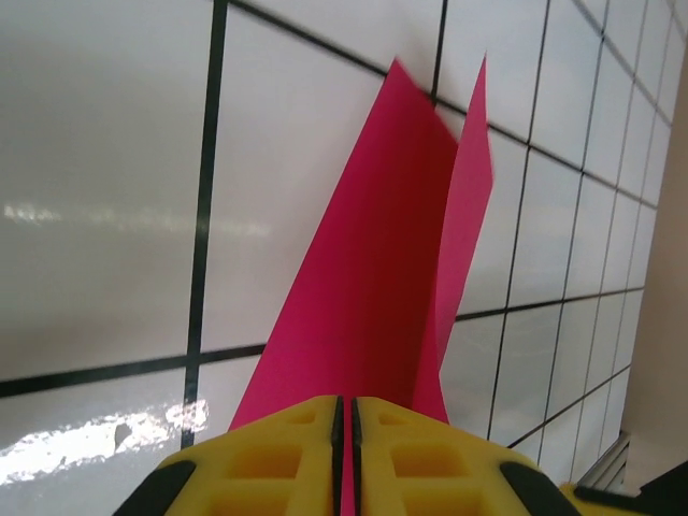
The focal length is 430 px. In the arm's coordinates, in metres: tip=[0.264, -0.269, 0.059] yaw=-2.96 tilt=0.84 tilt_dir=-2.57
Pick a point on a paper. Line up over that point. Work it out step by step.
Paper: pixel (367, 317)
Spot straight below the gripper: (228, 353)
Gap right in the image ≈ 0.062 m
Gap up in the image ≈ -0.002 m
Image right, in the arm's axes = (cos(yaw), sin(yaw)) = (cos(-2.96), sin(-2.96)) = (-0.984, -0.181)
Image up, in the arm's axes = (-sin(yaw), cos(yaw)) = (0.181, -0.984)
Move = gap right · image right + gap up · image up = 0.062 · (-0.984, -0.181) + (-0.002) · (0.181, -0.984) = (-0.061, -0.009) m
Target = tip + move = (0.264, -0.269) + (-0.061, -0.009) = (0.203, -0.278) m
Length of the move = √((-0.061)² + (-0.009)²) = 0.062 m
Lined up before moving (within 0.02 m)? 0.062 ≥ 0.02, so no
